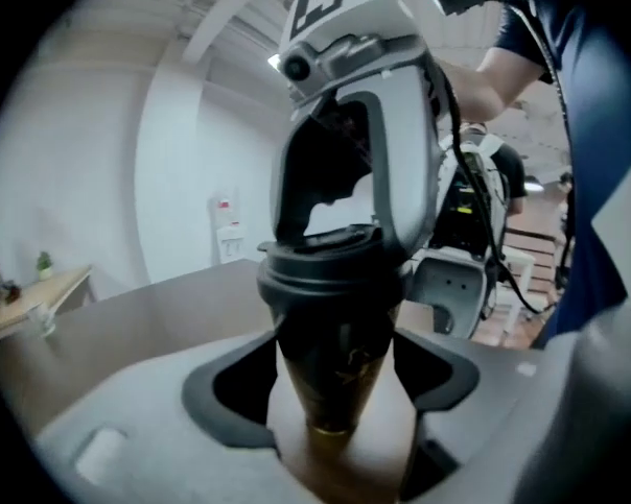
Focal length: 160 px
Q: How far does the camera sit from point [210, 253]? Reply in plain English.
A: Looks like 1.58 m.
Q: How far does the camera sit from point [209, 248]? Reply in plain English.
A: Looks like 1.57 m.
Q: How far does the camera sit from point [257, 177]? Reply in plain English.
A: Looks like 1.88 m.
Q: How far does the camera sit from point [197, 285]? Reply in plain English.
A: Looks like 0.45 m.
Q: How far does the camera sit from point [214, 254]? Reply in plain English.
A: Looks like 1.62 m.
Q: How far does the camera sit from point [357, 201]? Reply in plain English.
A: Looks like 4.19 m.
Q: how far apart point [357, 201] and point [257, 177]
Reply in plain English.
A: Somewhere around 3.04 m.
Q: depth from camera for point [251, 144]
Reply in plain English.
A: About 1.69 m from the camera.
